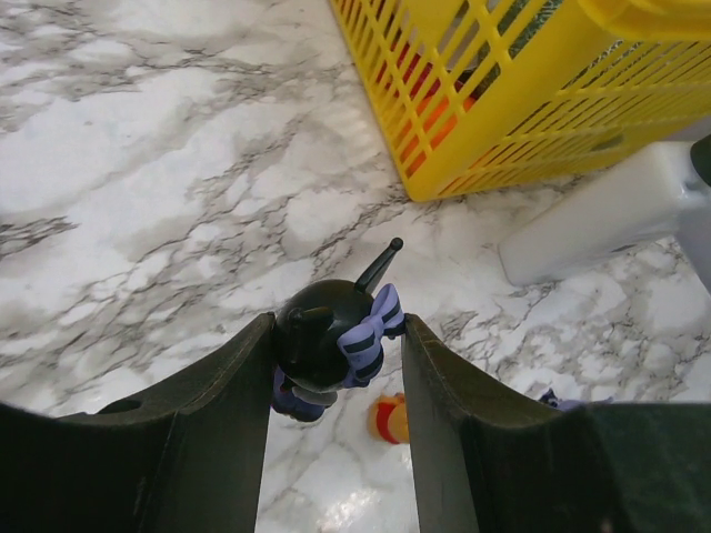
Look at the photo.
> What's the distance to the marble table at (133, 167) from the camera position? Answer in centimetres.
31.6 centimetres
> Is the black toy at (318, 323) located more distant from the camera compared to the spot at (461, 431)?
yes
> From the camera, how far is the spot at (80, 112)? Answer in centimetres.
31.6 centimetres
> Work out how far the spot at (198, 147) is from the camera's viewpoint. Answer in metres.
0.337 metres
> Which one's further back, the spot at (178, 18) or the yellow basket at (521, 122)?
the spot at (178, 18)
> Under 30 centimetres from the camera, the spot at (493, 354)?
no
